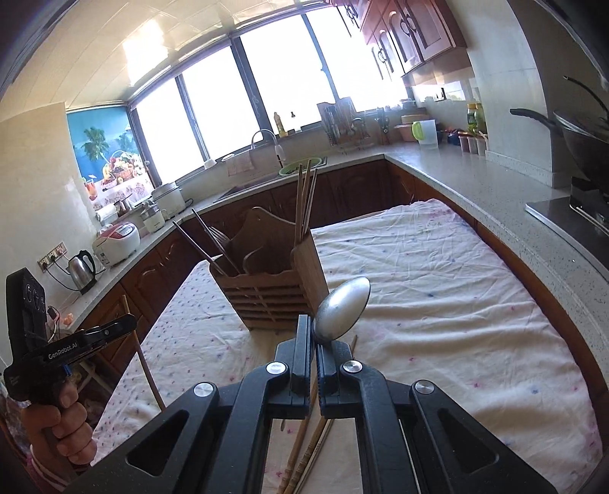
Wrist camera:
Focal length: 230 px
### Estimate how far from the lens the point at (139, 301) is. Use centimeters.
102.3 cm

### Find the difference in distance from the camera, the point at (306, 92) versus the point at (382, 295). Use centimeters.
125.5 cm

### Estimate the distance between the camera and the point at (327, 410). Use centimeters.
6.8 cm

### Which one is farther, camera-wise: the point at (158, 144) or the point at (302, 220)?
the point at (158, 144)

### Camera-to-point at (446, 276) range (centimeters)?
34.2 cm

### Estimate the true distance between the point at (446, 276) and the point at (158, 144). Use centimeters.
268.5 cm

